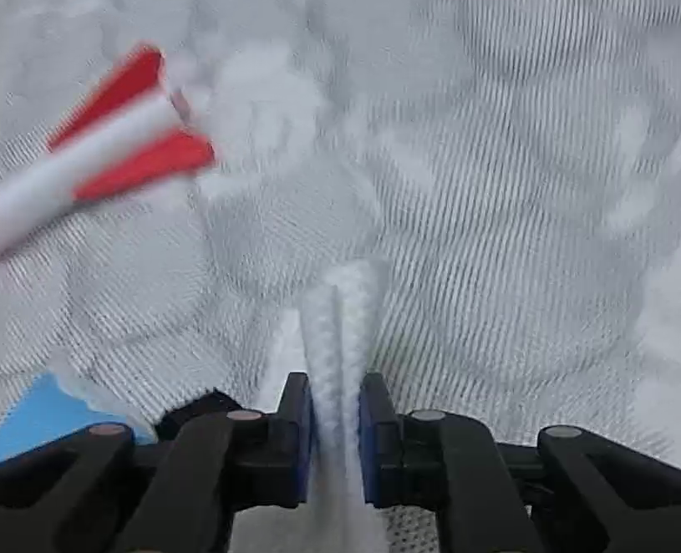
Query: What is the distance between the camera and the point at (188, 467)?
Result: The point at (188, 467) has a depth from the camera of 0.080 m.
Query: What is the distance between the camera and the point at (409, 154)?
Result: From the lens, the point at (409, 154) is about 0.267 m away.
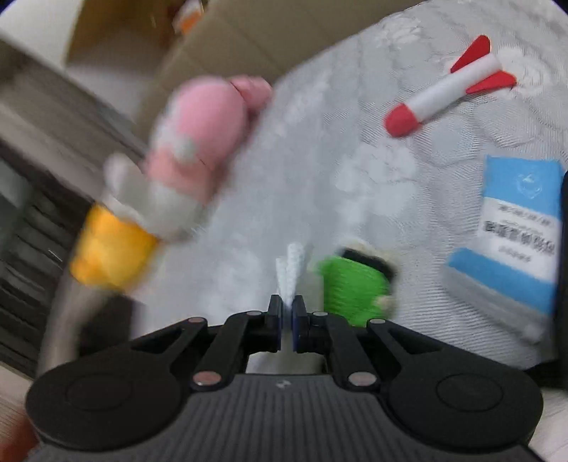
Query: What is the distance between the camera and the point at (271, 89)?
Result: The point at (271, 89) has a depth from the camera of 0.700 m.
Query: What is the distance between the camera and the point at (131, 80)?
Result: From the lens, the point at (131, 80) is about 1.029 m away.
